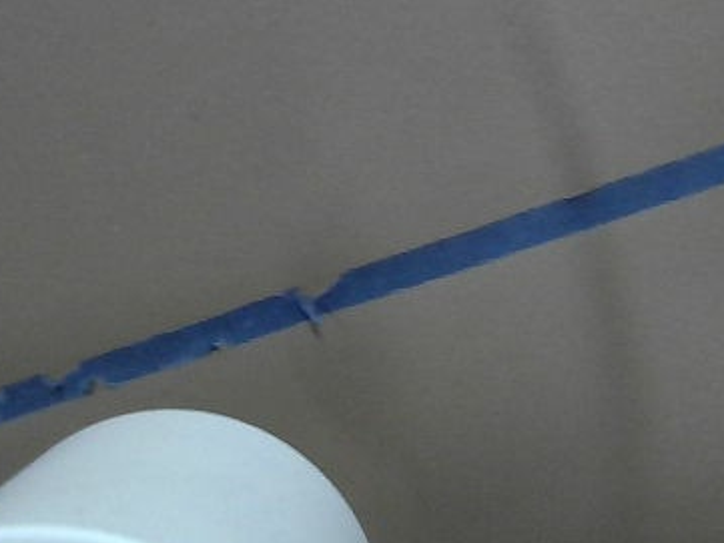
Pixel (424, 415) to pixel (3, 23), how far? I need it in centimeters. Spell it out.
sixteen centimetres
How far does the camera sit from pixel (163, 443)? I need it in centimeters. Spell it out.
seventeen centimetres
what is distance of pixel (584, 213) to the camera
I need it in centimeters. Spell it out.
twenty-five centimetres
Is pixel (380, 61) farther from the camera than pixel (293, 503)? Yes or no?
yes
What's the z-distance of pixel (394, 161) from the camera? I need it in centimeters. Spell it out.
twenty-five centimetres
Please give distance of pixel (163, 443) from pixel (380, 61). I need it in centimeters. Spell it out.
twelve centimetres
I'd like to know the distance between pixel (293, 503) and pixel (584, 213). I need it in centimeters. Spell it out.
twelve centimetres
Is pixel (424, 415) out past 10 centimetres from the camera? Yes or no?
yes
